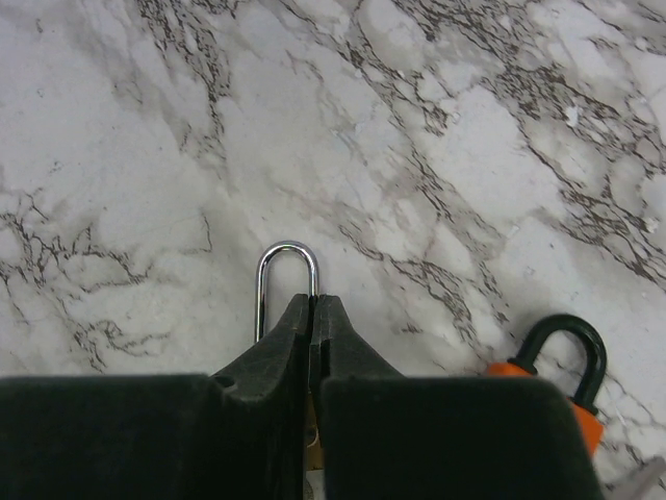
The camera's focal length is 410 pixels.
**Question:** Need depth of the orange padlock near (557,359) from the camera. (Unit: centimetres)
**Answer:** 16 cm

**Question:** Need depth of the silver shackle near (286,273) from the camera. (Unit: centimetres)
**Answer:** 16 cm

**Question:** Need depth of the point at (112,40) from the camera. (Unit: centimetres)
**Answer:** 16 cm

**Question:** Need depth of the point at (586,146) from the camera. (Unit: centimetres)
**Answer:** 17 cm

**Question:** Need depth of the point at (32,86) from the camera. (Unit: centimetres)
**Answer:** 16 cm

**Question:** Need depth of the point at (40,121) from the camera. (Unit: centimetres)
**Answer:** 16 cm

